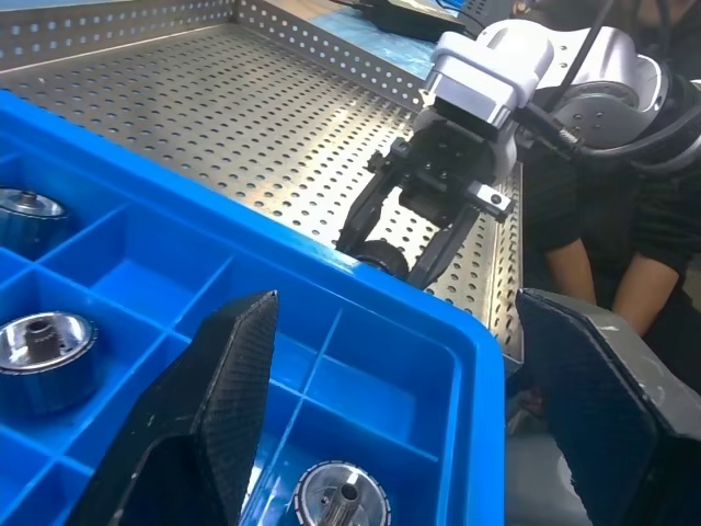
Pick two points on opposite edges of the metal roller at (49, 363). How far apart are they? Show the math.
Physical size ≈ 3.7 cm
Endpoints: (49, 312), (49, 412)
Size in the image = 412 - 312 = 100 px
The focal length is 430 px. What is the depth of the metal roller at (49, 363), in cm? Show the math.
Distance = focal length · physical size / size in the image = 430 · 3.7 / 100 = 15.9 cm
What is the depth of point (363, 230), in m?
0.237
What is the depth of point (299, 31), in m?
0.580
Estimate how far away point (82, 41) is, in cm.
38.4
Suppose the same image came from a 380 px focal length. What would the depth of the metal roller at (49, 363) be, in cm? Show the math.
Distance = focal length · physical size / size in the image = 380 · 3.7 / 100 = 14.1 cm
